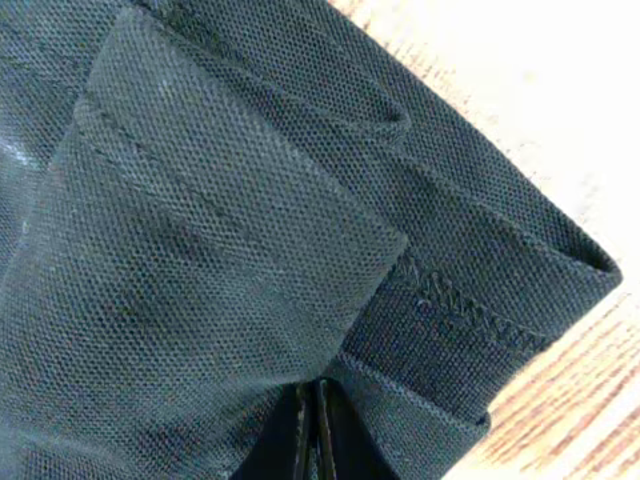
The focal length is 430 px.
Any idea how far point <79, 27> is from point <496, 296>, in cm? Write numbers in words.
Ten centimetres.
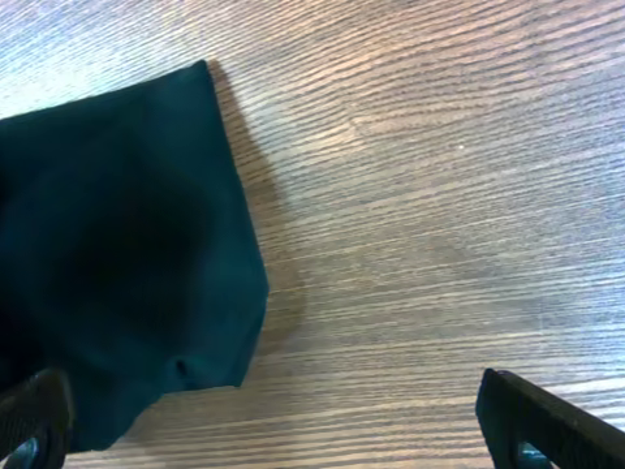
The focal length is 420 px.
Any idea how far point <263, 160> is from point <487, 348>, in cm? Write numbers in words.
Thirteen centimetres.
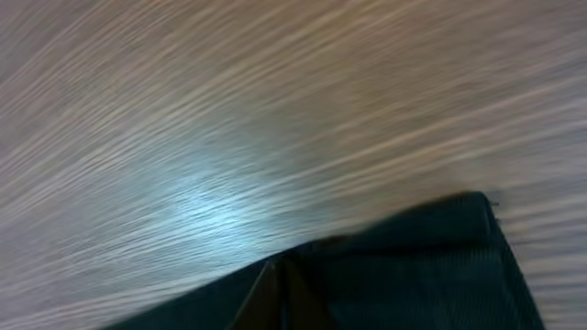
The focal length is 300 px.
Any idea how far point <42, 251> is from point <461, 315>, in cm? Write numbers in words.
Twenty centimetres.
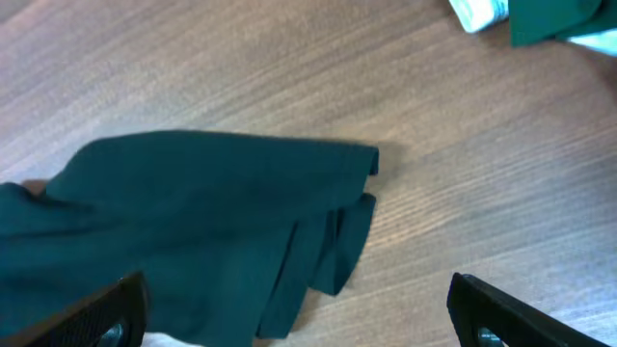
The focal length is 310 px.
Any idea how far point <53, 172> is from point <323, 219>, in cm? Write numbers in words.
Twenty-nine centimetres.
